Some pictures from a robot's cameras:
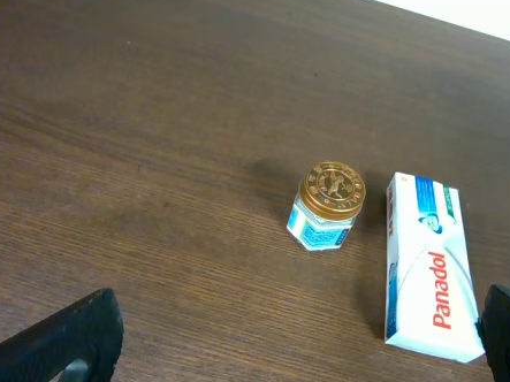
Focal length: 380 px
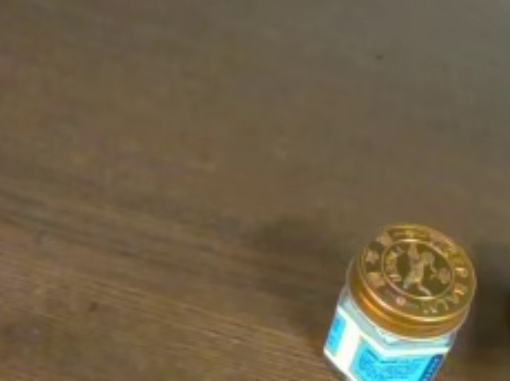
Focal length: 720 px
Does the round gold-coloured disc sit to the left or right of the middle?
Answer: Right.
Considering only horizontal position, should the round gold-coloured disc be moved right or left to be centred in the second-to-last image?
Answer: Left.
